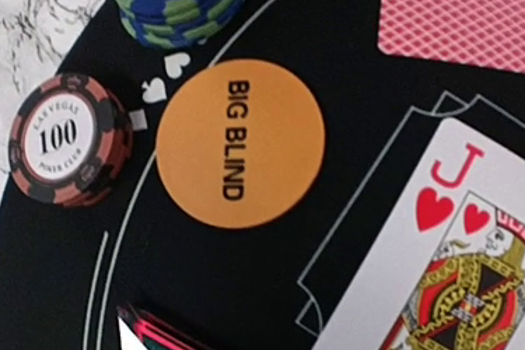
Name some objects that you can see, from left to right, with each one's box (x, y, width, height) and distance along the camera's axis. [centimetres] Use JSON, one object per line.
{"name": "black poker chip", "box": [8, 73, 124, 133], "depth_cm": 12.7}
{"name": "orange round big blind button", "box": [155, 60, 170, 168], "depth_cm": 13.2}

